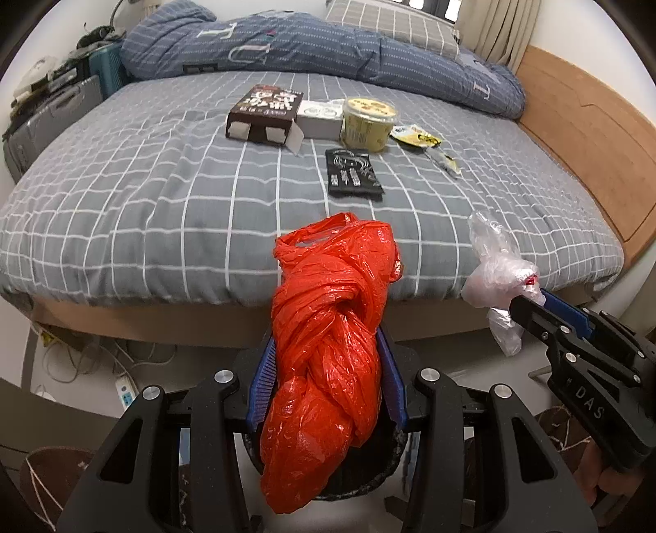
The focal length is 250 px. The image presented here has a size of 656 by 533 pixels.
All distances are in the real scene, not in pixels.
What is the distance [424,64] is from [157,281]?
1062 mm

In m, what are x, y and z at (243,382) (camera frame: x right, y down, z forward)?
(-0.027, 0.037, 0.074)

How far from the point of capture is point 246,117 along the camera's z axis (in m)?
0.279

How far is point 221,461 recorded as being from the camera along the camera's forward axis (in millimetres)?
42

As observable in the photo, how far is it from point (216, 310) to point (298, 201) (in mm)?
165

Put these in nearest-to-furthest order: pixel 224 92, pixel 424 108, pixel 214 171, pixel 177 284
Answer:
pixel 177 284
pixel 214 171
pixel 224 92
pixel 424 108

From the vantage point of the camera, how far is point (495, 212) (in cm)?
30.9

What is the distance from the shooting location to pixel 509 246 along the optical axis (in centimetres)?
15.1

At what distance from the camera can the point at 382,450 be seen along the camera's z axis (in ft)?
1.175

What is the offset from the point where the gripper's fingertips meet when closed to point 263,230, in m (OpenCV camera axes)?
(-0.058, -0.071, 0.096)

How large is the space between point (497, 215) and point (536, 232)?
0.353 ft

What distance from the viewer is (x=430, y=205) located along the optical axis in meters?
0.270

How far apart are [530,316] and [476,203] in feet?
0.778

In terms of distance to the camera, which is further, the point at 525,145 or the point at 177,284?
the point at 525,145

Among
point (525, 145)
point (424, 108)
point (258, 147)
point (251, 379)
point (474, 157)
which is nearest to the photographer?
point (251, 379)

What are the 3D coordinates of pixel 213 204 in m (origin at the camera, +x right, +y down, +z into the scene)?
(-0.110, -0.064, 0.225)

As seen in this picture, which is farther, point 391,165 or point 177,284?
point 391,165

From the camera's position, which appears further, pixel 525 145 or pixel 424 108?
pixel 525 145

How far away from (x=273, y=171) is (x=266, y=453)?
271 millimetres

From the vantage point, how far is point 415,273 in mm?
252

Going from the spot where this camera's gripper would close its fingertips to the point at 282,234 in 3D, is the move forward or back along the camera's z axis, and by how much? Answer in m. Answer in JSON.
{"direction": "forward", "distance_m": 0.097}

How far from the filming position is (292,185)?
258 mm

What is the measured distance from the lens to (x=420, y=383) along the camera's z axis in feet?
0.230

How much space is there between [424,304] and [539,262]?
0.215 meters

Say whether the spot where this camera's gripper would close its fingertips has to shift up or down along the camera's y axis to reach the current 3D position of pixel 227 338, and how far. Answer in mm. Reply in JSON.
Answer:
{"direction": "down", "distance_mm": 74}

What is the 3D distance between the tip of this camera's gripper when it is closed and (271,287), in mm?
112

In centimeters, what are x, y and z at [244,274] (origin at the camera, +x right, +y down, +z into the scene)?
(-7.4, 0.4, 22.2)
